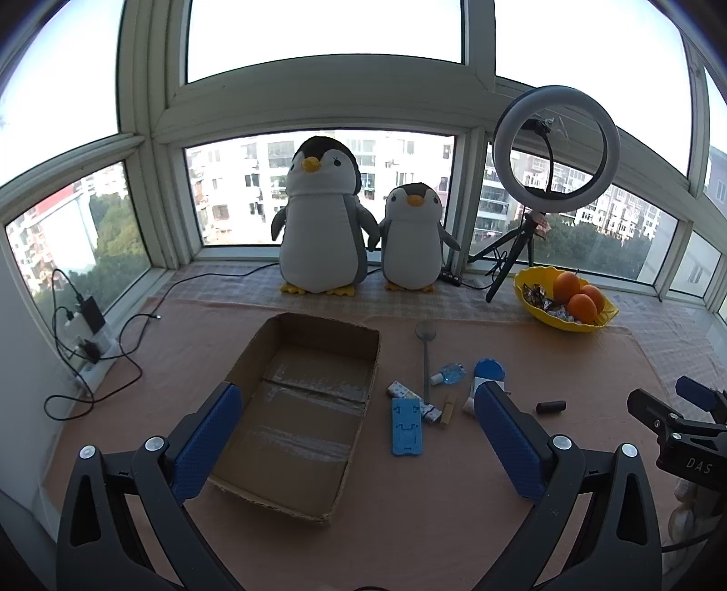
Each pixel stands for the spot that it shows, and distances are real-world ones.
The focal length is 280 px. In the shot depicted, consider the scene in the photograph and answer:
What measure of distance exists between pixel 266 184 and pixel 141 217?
34.0 cm

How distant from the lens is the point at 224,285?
1.902 feet

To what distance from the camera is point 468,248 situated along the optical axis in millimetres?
591

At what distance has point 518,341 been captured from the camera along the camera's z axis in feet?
1.473

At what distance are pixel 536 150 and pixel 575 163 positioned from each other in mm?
111

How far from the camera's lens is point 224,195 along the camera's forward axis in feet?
1.976

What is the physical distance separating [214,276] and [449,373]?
0.560 m

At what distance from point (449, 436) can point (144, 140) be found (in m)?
0.822

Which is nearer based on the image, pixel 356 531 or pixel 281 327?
pixel 356 531

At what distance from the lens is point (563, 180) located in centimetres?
48.2

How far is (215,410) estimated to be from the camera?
85 millimetres

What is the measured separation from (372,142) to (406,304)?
33.7 cm

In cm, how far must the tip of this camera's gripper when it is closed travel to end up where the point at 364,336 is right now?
26.2

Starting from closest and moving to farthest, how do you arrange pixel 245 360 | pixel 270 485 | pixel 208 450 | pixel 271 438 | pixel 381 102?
1. pixel 208 450
2. pixel 270 485
3. pixel 271 438
4. pixel 245 360
5. pixel 381 102

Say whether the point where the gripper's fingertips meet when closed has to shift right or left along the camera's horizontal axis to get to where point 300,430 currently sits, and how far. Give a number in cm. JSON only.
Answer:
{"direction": "left", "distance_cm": 7.2}

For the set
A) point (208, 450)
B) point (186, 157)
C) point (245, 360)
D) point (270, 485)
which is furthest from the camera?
point (186, 157)

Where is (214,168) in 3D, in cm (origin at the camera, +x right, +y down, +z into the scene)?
(-34.9, -32.5, 55.7)

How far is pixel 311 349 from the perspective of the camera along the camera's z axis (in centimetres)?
43.0

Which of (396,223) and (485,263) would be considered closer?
(396,223)

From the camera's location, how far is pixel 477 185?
49.7 centimetres

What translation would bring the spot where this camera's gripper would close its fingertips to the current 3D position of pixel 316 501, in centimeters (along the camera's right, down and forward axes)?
(-4.6, 18.1, 11.6)

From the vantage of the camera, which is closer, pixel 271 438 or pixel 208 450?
pixel 208 450

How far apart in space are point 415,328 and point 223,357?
324mm

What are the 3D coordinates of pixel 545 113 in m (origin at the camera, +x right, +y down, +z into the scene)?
(0.353, -0.356, 0.345)

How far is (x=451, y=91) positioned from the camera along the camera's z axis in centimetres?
37.2

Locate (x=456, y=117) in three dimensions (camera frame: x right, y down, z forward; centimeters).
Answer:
(18.0, -33.8, 40.6)

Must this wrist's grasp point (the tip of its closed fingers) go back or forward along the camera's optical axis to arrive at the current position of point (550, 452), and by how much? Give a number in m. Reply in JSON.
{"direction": "back", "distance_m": 0.070}
